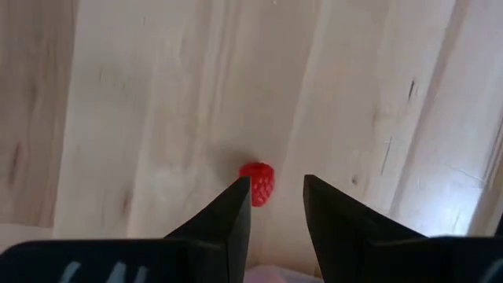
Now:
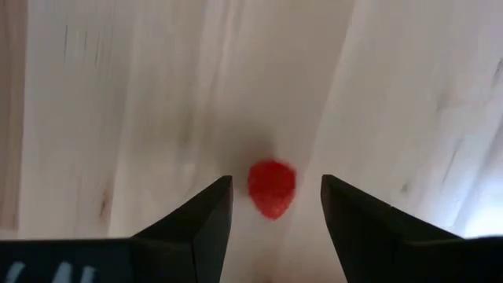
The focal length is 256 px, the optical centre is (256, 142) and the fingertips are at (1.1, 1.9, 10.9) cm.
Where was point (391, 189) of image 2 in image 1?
[346, 181]
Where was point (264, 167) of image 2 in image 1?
[250, 167]
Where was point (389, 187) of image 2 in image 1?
[344, 179]
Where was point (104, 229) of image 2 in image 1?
[126, 223]
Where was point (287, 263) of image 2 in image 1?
[271, 243]
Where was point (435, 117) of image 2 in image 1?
[370, 127]
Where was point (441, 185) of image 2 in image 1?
[379, 178]
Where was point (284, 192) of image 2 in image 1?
[266, 186]
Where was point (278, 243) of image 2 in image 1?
[263, 226]
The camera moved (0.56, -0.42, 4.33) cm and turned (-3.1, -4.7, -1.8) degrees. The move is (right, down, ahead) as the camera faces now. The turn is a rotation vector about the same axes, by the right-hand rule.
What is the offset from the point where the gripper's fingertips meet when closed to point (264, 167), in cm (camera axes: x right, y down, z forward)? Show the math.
In image 1: (250, 167)
Lens distortion: small
With the camera's turn undone = (250, 167) rotated by (3.1, 4.7, 1.8) degrees = (270, 153)
Shift in y = 153 - 167 = -14 px
Pixels from centre = 153 - 142 = 11 px
Depth = (focal length * move down - pixels from centre * move ahead) / shift = (256 * (-0.42) - 11 * 4.33) / (-14) = (-107.52 - 47.63) / (-14) = -155.15 / (-14) = 11.1 cm
Right of the camera = (x - centre x) * depth / focal length = (264 - 256) * 11.1 / 256 = 0.3 cm
Down from the camera = (y - centre y) * depth / focal length = (167 - 142) * 11.1 / 256 = 1.1 cm
Offset = (right, down, depth) - fingertips = (0.3, 1.1, 11.1) - (1.1, 1.9, 10.9) = (-0.8, -0.8, 0.2) cm
Would the fingertips close on that exact spot? yes
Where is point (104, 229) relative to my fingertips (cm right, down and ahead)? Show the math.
In image 1: (126, 223)
Lens distortion: small
With the camera's turn undone = (126, 223) rotated by (3.1, 4.7, 1.8) degrees = (151, 202)
Shift in x = 151 - 104 = 47 px
Pixels from centre = 151 - 256 = -105 px
Depth = (focal length * move right - pixels from centre * move ahead) / shift = (256 * 0.56 - (-105) * 4.33) / 47 = (143.36 - (-454.65)) / 47 = 598.01 / 47 = 12.7 cm
Right of the camera = (x - centre x) * depth / focal length = (104 - 256) * 12.7 / 256 = -7.5 cm
Down from the camera = (y - centre y) * depth / focal length = (229 - 142) * 12.7 / 256 = 4.3 cm
Offset = (right, down, depth) - fingertips = (-7.5, 4.3, 12.7) - (1.1, 1.9, 10.9) = (-8.6, 2.4, 1.8) cm
Would the fingertips close on that exact spot? no
